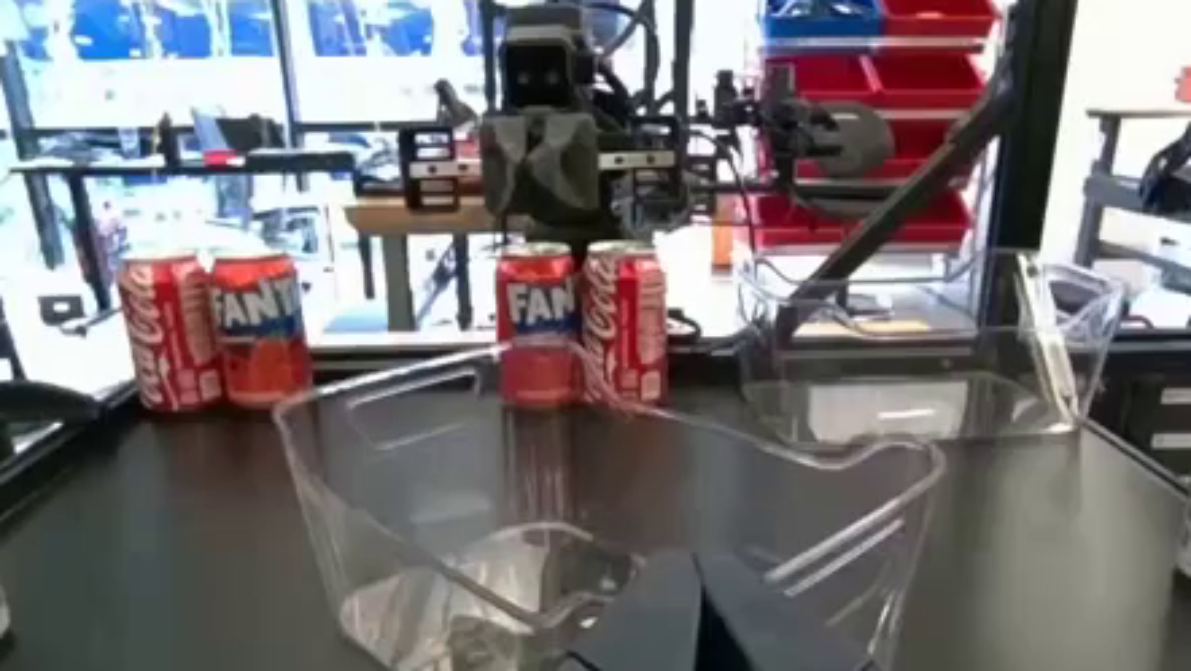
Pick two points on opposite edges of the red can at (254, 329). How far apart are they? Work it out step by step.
True size ≈ 6.5 cm
Opposite edges: (216, 336), (299, 323)
Apparent size = √((299 − 216)² + (336 − 323)²) = 84 px
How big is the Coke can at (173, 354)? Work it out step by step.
True size ≈ 12.7 cm
Opposite edges: (159, 251), (181, 411)
Apparent size = √((181 − 159)² + (411 − 251)²) = 162 px
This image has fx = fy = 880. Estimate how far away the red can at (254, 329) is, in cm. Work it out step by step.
Depth = focal length × true size / apparent size = 880 × 6.5 / 84 = 68.1 cm
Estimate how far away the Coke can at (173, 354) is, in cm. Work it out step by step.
Depth = focal length × true size / apparent size = 880 × 12.7 / 162 = 69.0 cm
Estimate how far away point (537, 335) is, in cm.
67.0
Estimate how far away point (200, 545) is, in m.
0.500
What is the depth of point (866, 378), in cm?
65.6
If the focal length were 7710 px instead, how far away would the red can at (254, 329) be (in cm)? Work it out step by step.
Depth = focal length × true size / apparent size = 7710 × 6.5 / 84 = 596.6 cm
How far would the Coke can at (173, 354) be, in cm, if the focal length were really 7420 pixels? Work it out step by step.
Depth = focal length × true size / apparent size = 7420 × 12.7 / 162 = 581.7 cm
